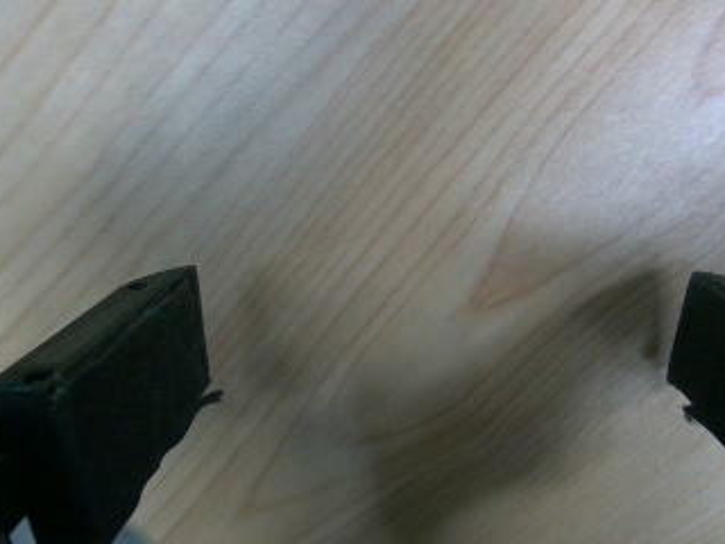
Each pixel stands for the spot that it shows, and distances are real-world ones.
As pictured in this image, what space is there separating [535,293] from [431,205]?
0.098ft

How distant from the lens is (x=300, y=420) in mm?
119

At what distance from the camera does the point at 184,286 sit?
0.084m

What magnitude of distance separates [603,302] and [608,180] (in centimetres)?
2.6

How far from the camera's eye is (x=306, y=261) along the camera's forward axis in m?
0.110

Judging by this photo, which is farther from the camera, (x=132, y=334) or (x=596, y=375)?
(x=596, y=375)

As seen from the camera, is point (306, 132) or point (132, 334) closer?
point (132, 334)

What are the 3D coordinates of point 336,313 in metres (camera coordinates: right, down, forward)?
(-0.006, 0.009, 0.112)

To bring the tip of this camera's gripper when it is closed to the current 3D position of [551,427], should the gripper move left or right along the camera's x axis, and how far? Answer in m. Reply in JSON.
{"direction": "right", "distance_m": 0.027}

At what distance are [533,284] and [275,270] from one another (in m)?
0.057

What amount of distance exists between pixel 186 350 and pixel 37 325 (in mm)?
64

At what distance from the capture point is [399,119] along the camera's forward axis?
10.1cm

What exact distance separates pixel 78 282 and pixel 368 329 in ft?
0.228

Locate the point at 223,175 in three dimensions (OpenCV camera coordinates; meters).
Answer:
(-0.030, -0.021, 0.109)

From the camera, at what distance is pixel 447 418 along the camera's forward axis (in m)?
0.114

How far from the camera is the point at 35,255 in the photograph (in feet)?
0.393

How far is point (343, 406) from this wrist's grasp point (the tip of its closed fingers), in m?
0.032

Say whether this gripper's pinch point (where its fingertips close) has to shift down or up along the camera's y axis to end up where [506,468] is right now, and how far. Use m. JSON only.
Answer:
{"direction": "down", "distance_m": 0.039}

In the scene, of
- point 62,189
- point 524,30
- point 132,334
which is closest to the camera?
point 132,334

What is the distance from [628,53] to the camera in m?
0.092

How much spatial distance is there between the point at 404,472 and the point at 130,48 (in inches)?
4.45

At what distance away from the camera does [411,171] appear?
0.103 metres

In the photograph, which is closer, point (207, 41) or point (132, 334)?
point (132, 334)

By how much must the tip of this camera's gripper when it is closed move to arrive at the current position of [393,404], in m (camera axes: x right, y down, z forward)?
(-0.009, 0.024, 0.002)

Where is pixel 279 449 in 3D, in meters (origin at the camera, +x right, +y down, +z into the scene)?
(-0.020, 0.044, 0.122)

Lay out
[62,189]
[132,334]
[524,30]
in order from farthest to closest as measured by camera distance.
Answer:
[62,189], [524,30], [132,334]

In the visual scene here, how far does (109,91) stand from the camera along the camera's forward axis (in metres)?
0.109
